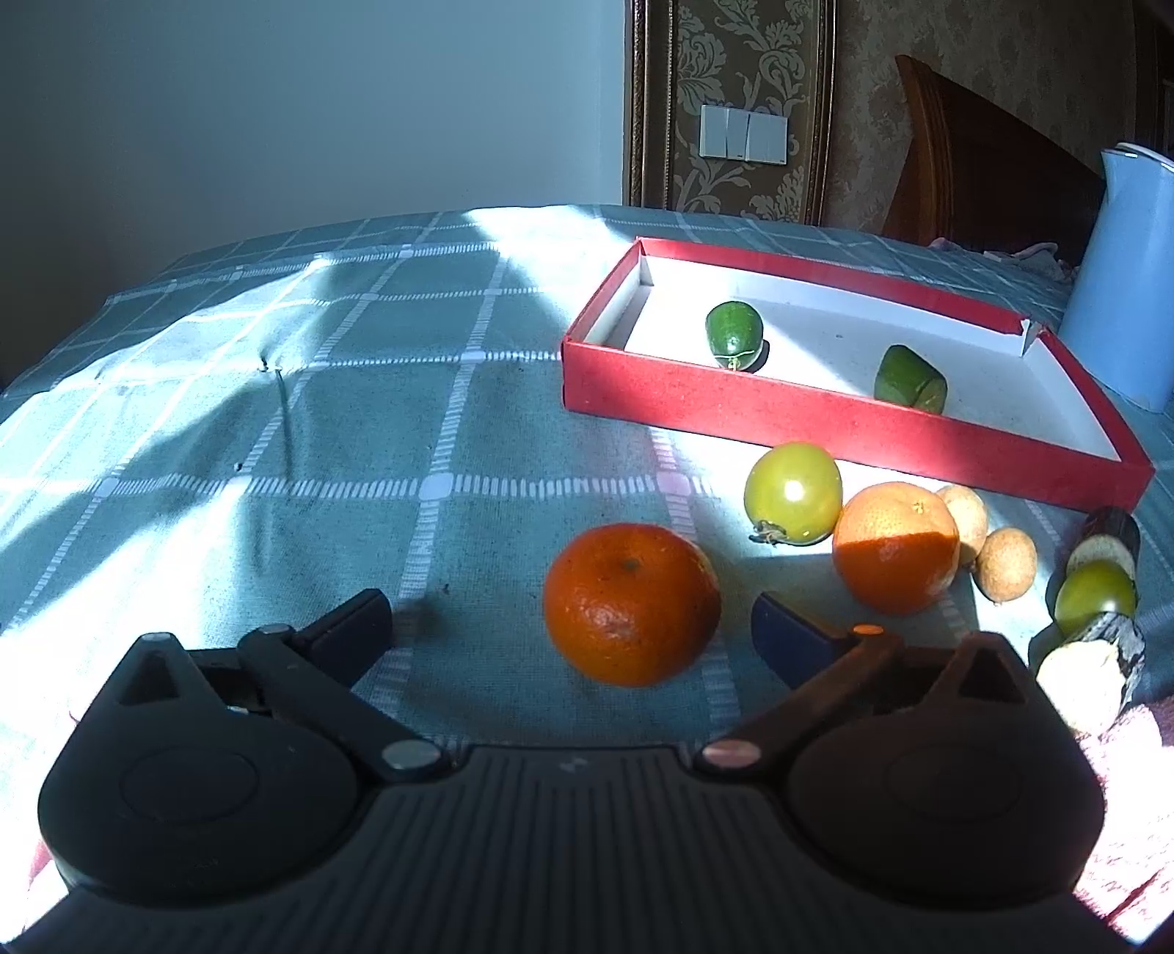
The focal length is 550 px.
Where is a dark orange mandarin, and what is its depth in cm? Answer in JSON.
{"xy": [629, 594], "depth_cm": 12.6}
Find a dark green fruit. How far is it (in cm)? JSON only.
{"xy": [731, 326], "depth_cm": 25.9}
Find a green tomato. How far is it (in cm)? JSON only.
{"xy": [792, 498], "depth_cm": 16.4}
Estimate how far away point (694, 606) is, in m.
0.13
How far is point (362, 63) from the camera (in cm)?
60.3
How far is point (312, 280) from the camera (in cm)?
41.1
